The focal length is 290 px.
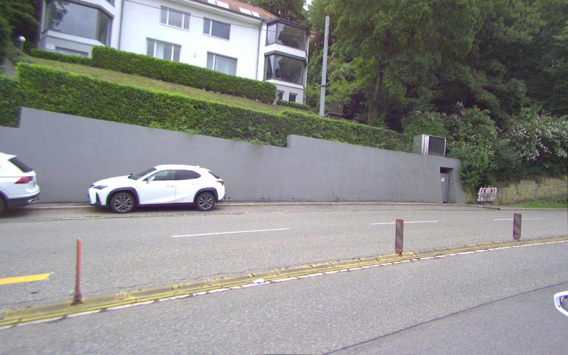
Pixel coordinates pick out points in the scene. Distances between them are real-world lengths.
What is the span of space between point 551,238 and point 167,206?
11725 millimetres

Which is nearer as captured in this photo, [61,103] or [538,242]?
[538,242]

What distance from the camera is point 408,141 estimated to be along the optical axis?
62.4 feet

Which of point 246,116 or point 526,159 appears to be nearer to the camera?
point 246,116

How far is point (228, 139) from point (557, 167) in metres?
24.3

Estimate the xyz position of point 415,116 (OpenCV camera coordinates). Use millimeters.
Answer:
(9961, -4642, 22380)

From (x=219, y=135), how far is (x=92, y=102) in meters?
5.10

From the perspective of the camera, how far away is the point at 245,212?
34.1ft

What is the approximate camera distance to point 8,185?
25.2ft

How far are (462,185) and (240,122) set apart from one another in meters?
14.7

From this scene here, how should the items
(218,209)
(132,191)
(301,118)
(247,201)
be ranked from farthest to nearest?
(301,118) → (247,201) → (218,209) → (132,191)

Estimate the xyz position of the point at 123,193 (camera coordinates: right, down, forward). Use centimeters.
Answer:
(-515, 43, 923)

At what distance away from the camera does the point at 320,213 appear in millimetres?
10900

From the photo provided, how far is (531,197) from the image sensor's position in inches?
745

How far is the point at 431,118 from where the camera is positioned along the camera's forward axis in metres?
22.0

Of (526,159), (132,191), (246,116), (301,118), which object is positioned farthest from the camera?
(526,159)

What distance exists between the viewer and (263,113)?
1496 centimetres

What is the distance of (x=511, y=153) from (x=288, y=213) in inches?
687

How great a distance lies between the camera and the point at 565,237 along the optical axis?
7979mm

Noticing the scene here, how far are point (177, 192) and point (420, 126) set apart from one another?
728 inches

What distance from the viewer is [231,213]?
33.0ft

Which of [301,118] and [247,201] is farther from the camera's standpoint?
[301,118]

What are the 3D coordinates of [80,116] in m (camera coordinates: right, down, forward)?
(-7.60, -2.25, 10.75)
